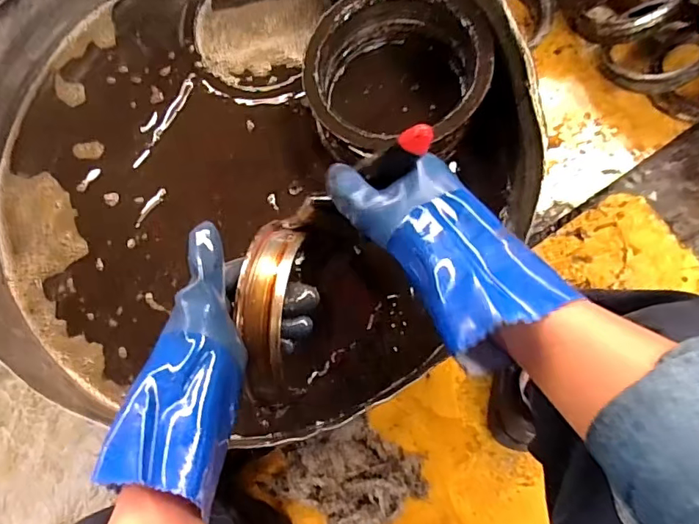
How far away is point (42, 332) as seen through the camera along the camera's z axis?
0.480m

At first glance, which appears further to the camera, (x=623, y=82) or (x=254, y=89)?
(x=623, y=82)

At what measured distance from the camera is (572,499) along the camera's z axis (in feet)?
1.220

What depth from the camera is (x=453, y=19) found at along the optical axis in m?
0.528

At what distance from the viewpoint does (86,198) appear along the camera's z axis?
517 mm

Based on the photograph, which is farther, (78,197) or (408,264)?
(78,197)

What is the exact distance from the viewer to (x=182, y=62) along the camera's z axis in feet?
1.837

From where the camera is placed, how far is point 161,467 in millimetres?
291

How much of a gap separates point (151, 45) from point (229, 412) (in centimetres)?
44.0

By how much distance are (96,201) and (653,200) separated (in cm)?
79.2

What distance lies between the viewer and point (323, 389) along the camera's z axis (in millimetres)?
486

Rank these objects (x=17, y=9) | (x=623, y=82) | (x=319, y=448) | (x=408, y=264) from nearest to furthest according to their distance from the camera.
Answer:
(x=408, y=264), (x=17, y=9), (x=319, y=448), (x=623, y=82)

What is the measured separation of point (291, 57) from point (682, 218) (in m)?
0.640

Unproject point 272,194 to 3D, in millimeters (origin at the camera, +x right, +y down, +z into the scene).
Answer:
(-83, -69, 522)

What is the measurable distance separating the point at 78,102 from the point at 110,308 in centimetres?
24.3

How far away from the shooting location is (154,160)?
0.526 metres

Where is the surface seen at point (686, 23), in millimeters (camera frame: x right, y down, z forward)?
(489, -349, 833)

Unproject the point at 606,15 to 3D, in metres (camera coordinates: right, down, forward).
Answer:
(0.414, -0.403, 0.913)

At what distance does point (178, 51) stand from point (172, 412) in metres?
0.427

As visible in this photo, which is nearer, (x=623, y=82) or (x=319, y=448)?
(x=319, y=448)

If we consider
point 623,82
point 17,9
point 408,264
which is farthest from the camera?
point 623,82

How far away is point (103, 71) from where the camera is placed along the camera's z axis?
1.825 feet

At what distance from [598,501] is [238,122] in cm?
46.8
